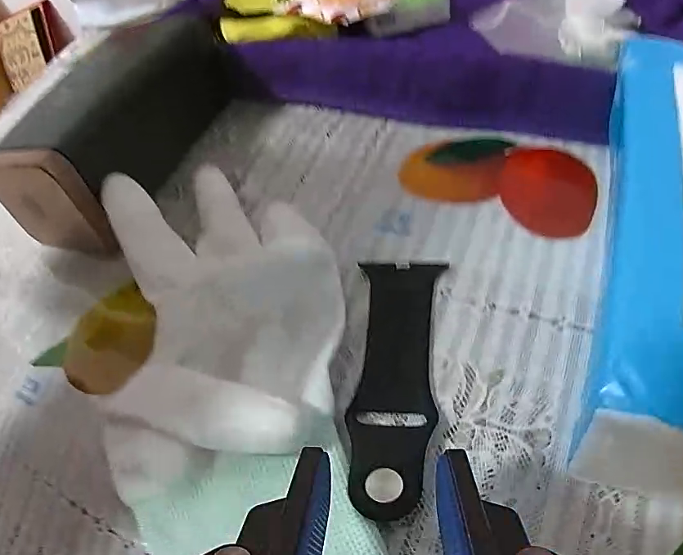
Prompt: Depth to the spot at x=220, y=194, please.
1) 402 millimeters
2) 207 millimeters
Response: 2) 207 millimeters

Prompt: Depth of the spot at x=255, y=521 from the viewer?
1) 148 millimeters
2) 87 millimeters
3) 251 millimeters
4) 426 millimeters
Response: 2) 87 millimeters

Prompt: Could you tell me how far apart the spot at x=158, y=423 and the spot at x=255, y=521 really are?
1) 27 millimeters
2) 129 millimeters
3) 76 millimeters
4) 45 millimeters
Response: 3) 76 millimeters

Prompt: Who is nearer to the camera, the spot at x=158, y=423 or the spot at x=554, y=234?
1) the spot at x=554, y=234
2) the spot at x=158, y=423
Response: 2) the spot at x=158, y=423

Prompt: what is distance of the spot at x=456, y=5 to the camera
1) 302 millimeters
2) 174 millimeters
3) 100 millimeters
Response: 1) 302 millimeters

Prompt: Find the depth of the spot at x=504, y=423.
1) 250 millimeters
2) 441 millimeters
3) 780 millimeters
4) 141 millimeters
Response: 4) 141 millimeters

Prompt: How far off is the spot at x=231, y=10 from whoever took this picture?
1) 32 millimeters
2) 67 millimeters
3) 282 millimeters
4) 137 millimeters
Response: 3) 282 millimeters

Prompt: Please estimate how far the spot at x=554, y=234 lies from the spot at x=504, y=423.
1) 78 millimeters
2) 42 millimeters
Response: 1) 78 millimeters

